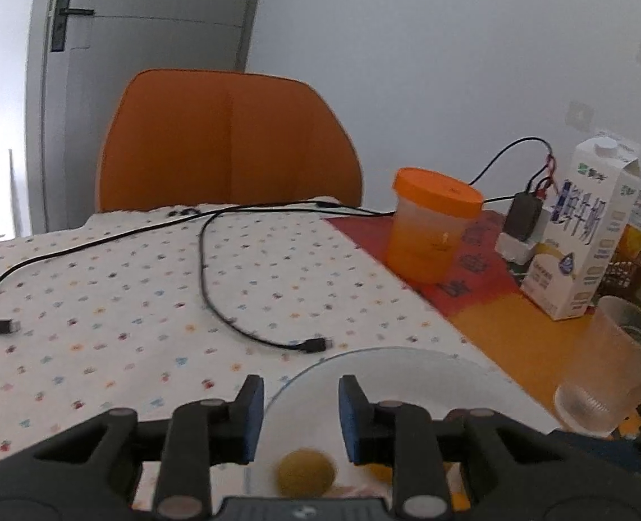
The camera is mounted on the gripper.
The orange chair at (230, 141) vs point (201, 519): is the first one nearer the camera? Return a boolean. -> false
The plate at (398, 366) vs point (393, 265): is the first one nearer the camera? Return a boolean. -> true
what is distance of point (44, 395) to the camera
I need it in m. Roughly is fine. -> about 0.21 m
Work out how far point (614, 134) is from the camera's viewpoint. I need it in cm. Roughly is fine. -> about 60 cm
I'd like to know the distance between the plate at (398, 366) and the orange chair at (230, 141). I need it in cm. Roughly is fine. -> about 55 cm
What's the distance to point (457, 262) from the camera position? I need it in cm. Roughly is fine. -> about 52 cm
